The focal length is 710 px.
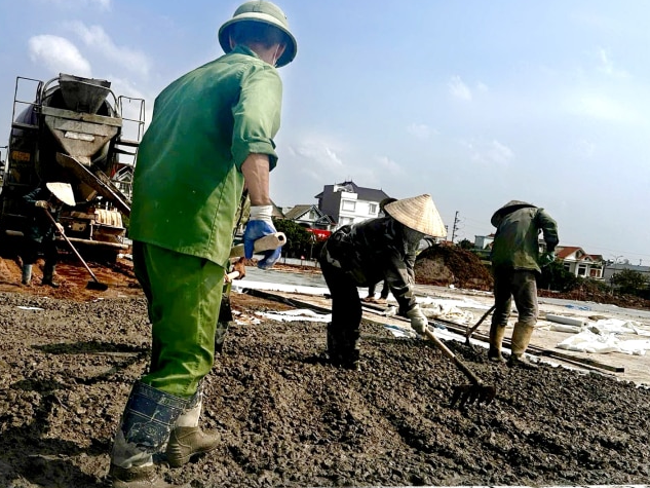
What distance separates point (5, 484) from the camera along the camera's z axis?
7.72 ft

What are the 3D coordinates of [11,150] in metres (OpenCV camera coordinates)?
(-6.18, -1.85, 13.67)

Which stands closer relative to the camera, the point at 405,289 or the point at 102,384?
the point at 102,384

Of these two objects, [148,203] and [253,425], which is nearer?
[148,203]

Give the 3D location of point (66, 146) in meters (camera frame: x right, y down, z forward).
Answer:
(-4.75, -1.79, 12.79)

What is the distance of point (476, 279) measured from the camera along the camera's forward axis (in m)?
30.6

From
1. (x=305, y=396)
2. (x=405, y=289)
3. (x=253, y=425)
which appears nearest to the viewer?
(x=253, y=425)

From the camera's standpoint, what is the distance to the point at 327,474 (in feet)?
9.34

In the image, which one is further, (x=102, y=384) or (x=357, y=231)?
(x=357, y=231)

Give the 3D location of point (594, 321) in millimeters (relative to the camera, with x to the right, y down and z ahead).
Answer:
(4674, 1345, 12631)

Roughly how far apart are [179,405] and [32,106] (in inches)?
490

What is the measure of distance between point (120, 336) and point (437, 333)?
431 cm

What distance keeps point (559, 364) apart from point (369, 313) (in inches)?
122

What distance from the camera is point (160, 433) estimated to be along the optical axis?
2.49 metres

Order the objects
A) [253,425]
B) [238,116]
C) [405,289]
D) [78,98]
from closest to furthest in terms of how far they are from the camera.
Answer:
[238,116], [253,425], [405,289], [78,98]

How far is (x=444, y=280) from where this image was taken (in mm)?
29856

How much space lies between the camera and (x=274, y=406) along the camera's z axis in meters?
3.66

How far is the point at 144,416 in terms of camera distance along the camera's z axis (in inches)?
97.4

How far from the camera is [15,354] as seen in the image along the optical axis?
13.5ft

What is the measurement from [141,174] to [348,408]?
1.83 meters

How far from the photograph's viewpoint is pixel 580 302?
26187 mm

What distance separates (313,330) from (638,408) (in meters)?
3.17

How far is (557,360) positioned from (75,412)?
545 centimetres
